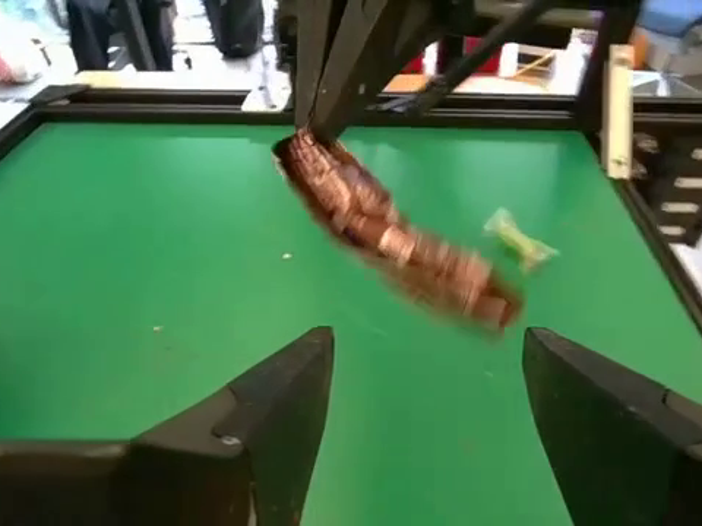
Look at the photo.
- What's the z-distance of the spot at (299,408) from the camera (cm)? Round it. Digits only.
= 8
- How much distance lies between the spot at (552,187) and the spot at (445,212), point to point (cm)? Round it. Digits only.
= 13
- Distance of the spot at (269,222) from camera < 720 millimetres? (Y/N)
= Y
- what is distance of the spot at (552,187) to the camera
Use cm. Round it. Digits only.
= 51
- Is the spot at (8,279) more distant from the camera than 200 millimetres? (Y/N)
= Y
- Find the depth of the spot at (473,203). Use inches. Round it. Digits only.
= 19
